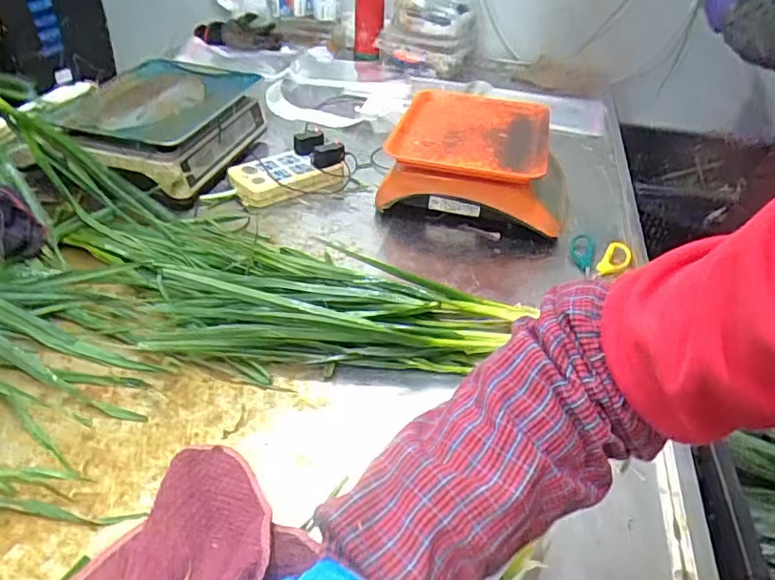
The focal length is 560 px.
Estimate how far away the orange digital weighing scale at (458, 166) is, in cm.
92.1
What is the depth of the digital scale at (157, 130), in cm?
95.1
